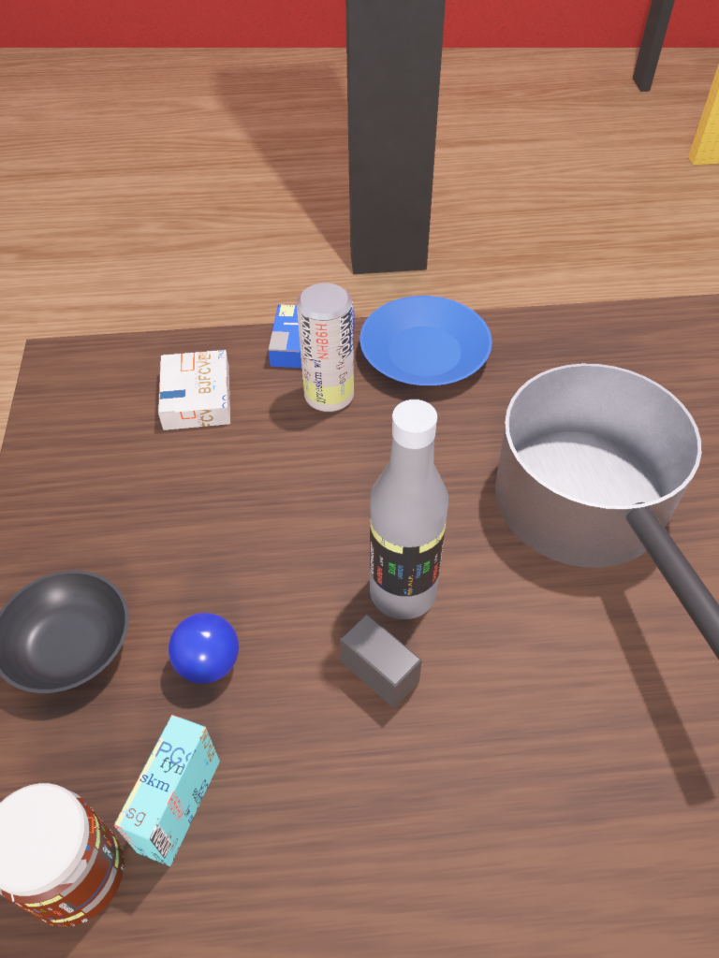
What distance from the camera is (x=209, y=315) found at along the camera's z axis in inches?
81.26

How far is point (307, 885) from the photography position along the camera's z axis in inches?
23.32

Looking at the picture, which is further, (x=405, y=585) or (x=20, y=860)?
(x=405, y=585)

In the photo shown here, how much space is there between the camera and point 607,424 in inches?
32.71

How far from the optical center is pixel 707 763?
644mm

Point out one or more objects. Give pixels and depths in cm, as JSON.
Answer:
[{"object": "ball", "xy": [203, 647], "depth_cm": 64.9}, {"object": "can", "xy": [326, 346], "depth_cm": 79.7}]

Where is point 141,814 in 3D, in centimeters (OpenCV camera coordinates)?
(-14.6, 22.5, 55.3)

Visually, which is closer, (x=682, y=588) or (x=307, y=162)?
(x=682, y=588)

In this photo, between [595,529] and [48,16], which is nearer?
[595,529]

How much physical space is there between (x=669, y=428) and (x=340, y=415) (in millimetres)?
326

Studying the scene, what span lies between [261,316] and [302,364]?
4.166 ft

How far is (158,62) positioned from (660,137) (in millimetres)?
1711

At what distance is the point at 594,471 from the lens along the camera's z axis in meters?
0.82

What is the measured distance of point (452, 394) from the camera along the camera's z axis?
2.919 feet

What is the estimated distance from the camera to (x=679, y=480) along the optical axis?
0.76 metres

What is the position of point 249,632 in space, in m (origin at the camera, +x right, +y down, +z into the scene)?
(-0.095, 0.133, 0.716)

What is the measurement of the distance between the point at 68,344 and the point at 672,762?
0.75 metres

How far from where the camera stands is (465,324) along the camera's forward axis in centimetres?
93.7
